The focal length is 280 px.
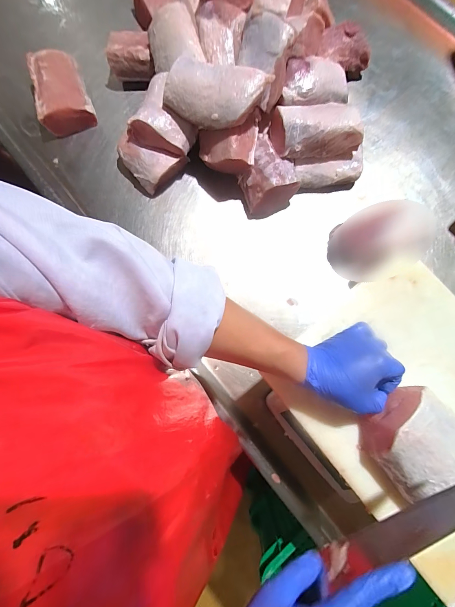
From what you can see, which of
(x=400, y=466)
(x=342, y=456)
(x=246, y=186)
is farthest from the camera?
(x=246, y=186)

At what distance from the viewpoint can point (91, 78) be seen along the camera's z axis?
29.62 inches

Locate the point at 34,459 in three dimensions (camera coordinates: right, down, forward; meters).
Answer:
(-0.105, 0.085, 0.155)

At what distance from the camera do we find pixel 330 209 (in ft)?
2.195

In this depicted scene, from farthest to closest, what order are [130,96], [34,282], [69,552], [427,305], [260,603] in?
[130,96] → [427,305] → [260,603] → [34,282] → [69,552]

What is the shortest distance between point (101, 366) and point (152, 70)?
756 mm

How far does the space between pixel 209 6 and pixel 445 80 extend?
661 millimetres

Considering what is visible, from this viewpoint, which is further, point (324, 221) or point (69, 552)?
point (324, 221)

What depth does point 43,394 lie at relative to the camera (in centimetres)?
17.3

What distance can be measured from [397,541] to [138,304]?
1.091ft

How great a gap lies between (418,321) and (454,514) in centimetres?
25.4

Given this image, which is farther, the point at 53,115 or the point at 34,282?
the point at 53,115

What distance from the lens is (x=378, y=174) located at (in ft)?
2.269

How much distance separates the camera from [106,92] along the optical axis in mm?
722

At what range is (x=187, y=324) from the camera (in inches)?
11.23

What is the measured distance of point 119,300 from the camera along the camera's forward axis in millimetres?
273

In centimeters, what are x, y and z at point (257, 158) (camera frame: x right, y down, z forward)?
(6.5, -31.3, 60.7)

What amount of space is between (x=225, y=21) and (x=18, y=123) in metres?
0.548

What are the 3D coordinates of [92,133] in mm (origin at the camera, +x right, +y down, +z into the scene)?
(-328, -413, 689)

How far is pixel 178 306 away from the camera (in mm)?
285

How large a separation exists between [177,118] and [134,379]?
57.1 centimetres

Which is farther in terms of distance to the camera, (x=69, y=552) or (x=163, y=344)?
(x=163, y=344)

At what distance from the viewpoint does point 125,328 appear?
280 mm
